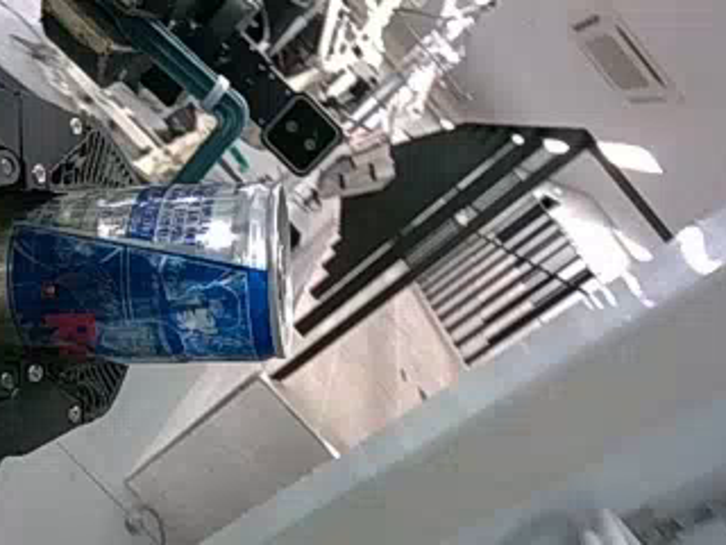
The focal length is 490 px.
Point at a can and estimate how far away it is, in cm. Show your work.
Pixel: (128, 275)
Endpoints: (85, 191), (89, 353)
Apparent span = √((89 - 85)² + (353 - 191)²) = 162 px
Real span ≈ 4.4 cm
Depth = focal length × real span / apparent span = 490 × 4.4 / 162 = 13.3 cm
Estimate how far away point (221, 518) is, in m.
1.246
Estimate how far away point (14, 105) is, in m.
0.126
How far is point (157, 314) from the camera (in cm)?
12.5
